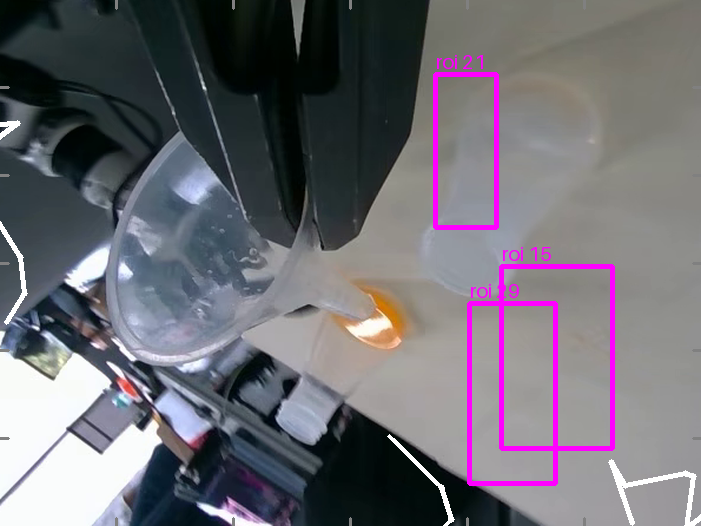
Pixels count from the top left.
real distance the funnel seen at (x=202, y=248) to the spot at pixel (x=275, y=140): 0.086 m
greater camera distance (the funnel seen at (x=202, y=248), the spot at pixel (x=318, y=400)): the spot at pixel (x=318, y=400)
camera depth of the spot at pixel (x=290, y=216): 0.079 m
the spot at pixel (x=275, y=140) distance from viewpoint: 0.064 m
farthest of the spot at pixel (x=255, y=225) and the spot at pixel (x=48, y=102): the spot at pixel (x=48, y=102)
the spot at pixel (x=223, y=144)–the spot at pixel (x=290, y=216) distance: 0.018 m
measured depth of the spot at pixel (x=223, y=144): 0.065 m
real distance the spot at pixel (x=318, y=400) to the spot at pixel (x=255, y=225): 0.334 m
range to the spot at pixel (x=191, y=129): 0.064 m
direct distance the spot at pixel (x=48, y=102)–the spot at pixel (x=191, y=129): 0.456 m
